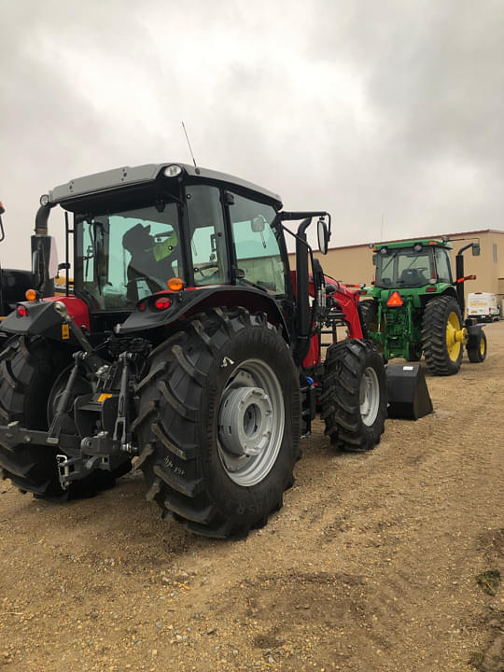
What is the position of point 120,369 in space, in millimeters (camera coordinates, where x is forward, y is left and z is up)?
(3168, 806, -204)

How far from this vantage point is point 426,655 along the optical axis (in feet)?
6.79

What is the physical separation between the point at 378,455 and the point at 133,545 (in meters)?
2.45

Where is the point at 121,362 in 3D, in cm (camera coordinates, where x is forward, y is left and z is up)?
(313, 79, -16)

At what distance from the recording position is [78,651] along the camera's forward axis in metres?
2.16

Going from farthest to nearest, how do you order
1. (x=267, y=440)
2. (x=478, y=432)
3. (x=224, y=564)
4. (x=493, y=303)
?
1. (x=493, y=303)
2. (x=478, y=432)
3. (x=267, y=440)
4. (x=224, y=564)

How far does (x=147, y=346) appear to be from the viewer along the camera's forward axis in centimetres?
324

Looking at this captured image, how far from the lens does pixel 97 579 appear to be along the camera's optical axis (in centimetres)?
273

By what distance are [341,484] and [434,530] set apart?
0.92 metres

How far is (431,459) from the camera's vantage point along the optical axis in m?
4.50

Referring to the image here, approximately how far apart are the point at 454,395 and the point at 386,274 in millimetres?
3749

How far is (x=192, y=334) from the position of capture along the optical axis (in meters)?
2.99

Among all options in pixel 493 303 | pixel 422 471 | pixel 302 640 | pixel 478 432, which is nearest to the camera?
pixel 302 640

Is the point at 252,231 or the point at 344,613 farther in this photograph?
the point at 252,231

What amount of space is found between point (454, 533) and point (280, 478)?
1.10m

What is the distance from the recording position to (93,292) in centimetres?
376

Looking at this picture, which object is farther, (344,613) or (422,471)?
(422,471)

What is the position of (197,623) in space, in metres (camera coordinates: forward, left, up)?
(2.31, 0.24, -1.29)

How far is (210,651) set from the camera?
83.7 inches

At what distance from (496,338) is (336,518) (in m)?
15.4

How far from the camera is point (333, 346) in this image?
4.88m

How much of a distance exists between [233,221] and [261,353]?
1.05 meters
